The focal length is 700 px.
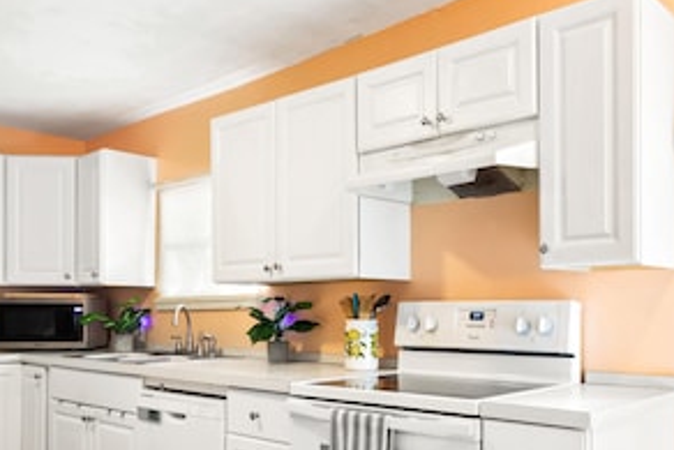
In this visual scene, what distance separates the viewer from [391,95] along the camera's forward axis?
2.68 metres

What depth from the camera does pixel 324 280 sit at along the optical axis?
3125 mm

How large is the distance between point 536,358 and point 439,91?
100 cm

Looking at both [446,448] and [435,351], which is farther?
[435,351]

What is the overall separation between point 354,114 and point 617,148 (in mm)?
1110

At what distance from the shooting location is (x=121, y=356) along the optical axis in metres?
4.10

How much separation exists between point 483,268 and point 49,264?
119 inches

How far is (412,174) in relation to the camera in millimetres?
2510

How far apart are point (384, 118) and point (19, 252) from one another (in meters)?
2.94

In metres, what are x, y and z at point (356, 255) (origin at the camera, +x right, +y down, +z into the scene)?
(0.09, 0.13, 2.81)

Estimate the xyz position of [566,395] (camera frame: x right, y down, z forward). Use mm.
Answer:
(686, 508, 1978)

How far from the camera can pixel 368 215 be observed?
2868mm

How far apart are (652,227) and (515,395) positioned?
2.15 feet

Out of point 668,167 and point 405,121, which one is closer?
point 668,167

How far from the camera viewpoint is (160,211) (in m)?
4.55

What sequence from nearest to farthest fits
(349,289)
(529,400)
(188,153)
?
(529,400) → (349,289) → (188,153)

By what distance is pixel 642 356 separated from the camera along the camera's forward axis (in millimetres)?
2177

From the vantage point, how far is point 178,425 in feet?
9.54

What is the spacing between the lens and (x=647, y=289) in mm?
2199

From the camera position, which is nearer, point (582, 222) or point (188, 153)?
point (582, 222)

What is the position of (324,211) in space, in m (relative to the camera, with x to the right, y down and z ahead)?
(-0.04, -0.05, 2.94)

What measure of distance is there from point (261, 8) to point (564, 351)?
1.89m

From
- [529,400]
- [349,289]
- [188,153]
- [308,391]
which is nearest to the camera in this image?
[529,400]
